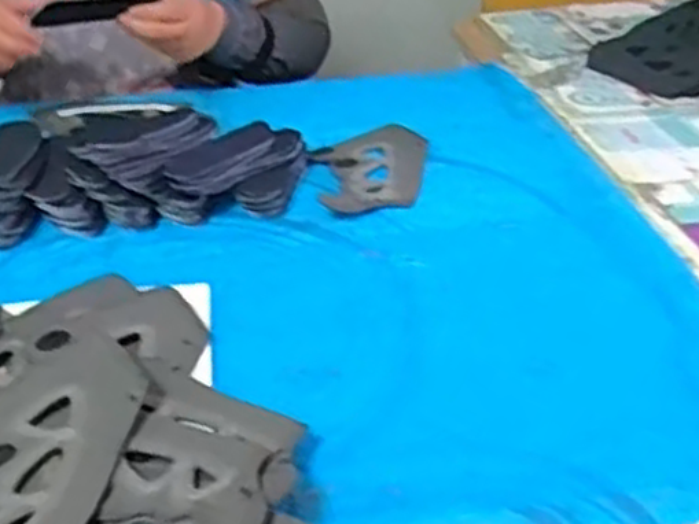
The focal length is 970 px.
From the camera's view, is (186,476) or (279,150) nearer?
(186,476)

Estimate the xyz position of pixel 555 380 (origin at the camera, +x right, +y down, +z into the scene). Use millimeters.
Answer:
(143, 82, 670)

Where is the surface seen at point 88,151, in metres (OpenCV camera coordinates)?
(-0.241, -0.102, 0.893)

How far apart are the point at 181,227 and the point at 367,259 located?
0.184m

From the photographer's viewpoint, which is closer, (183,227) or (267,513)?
(267,513)

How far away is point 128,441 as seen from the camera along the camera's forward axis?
59.1 cm

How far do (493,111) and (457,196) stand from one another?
8.34 inches

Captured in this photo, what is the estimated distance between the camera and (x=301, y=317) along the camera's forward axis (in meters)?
0.756

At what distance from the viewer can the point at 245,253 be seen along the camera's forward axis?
0.853 m

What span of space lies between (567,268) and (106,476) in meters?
0.412

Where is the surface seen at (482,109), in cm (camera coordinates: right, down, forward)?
(15.3, -17.6, 111.0)

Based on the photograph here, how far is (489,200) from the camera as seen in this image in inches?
36.10

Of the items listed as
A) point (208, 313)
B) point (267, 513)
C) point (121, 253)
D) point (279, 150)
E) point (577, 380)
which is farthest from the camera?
point (279, 150)

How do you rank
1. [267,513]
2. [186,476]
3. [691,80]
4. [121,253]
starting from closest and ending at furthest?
[267,513]
[186,476]
[121,253]
[691,80]

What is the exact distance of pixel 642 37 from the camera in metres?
1.243

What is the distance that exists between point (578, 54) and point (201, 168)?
24.21 inches

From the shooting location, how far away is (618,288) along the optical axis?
0.759 metres

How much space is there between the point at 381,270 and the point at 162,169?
0.772 feet

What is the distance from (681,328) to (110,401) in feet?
1.324

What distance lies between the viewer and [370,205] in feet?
2.987

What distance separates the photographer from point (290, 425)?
605 millimetres

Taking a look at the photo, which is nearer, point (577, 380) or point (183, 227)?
point (577, 380)

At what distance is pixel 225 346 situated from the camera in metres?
0.719
